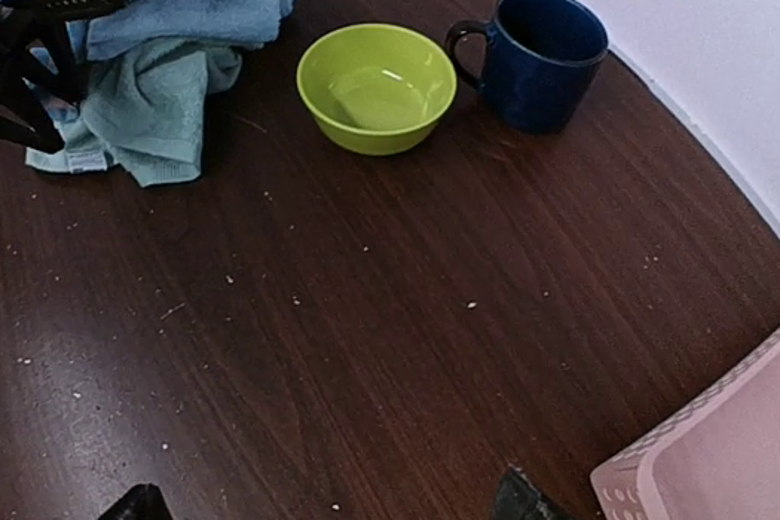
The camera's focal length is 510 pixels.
Q1. If the camera pans steadily, which direction, left or right, keeps the pink basket at 696,499 in view the longest?
A) left B) right
A1. B

Q2. Going by the picture, should the pink basket at 696,499 be shifted right or left to make it less off-centre?
A) left B) right
A2. A

